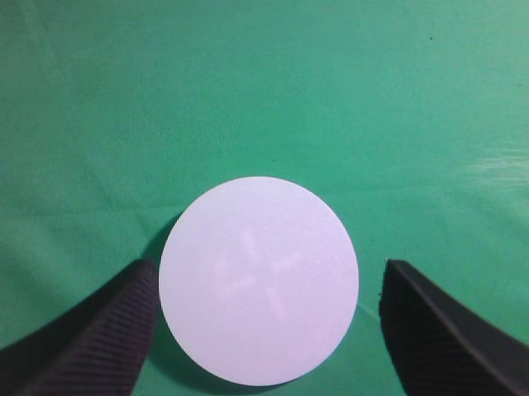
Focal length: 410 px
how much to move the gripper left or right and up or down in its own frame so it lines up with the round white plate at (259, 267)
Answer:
0.006 m to the left / 0.060 m down
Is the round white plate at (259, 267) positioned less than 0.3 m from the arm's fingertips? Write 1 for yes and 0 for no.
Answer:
1
